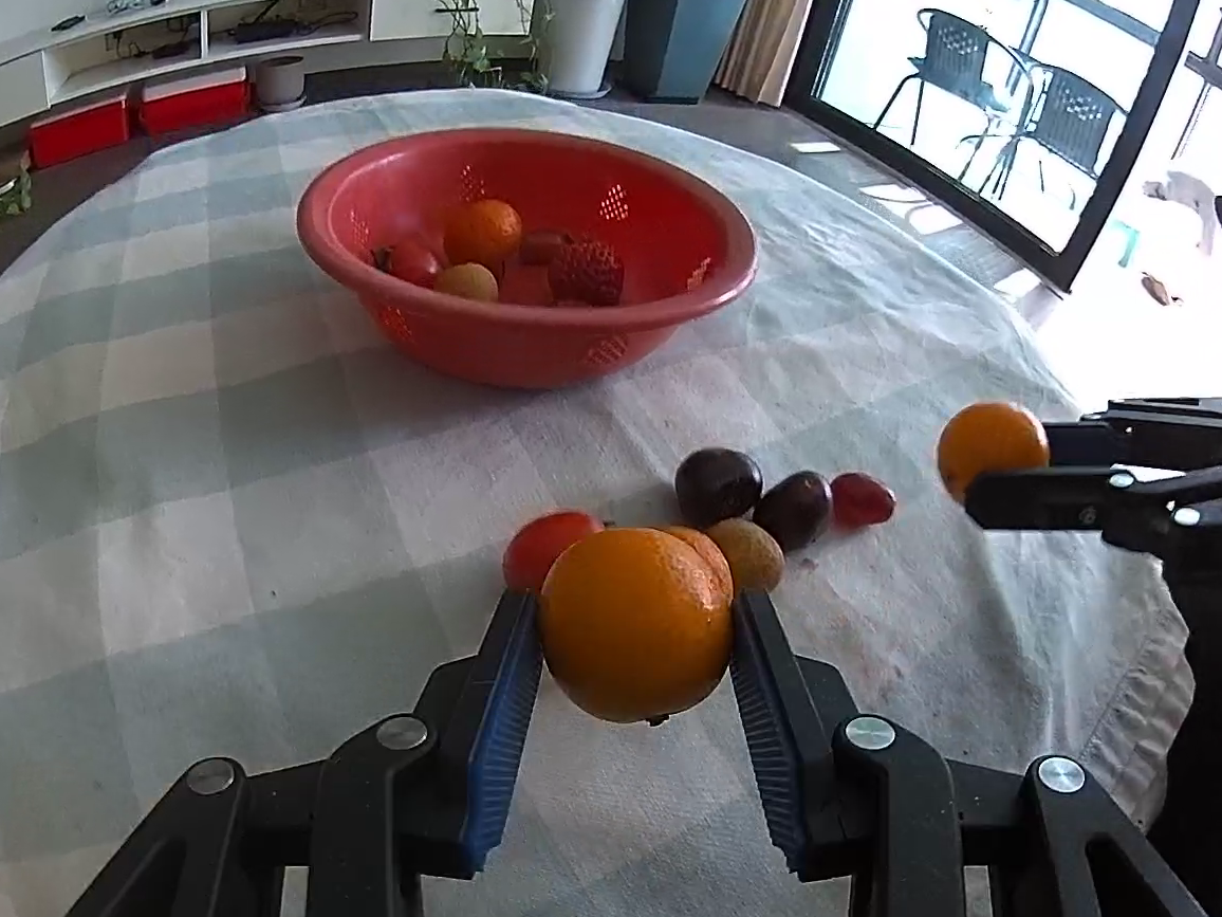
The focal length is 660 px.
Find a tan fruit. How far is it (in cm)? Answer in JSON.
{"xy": [750, 554], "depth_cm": 21.5}
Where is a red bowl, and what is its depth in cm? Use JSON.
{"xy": [401, 316], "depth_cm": 23.2}
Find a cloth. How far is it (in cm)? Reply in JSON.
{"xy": [179, 507], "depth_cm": 19.2}
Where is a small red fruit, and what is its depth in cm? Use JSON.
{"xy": [863, 498], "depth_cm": 25.5}
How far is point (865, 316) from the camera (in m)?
0.379
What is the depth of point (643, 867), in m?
0.151
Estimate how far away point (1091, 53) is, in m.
1.823
